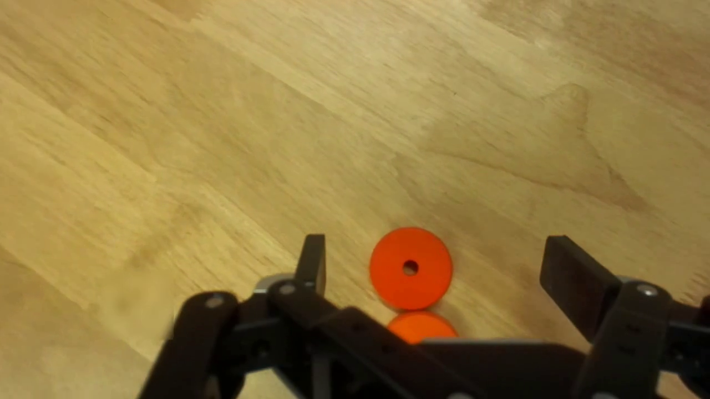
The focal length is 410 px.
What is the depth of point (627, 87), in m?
0.19
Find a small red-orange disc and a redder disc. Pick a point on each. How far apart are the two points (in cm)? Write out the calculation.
Small red-orange disc: at (417, 326), depth ~ 17.7 cm
Redder disc: at (410, 261), depth ~ 18.6 cm
Difference across the image ~ 2.7 cm
Depth difference = 18.6 - 17.7 = 0.9 cm
Straight-line distance = sqrt(difference across the image**2 + depth difference**2) = sqrt(2.7**2 + 0.9**2) = 2.8 cm
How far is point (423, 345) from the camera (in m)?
0.09
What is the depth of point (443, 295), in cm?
17.9
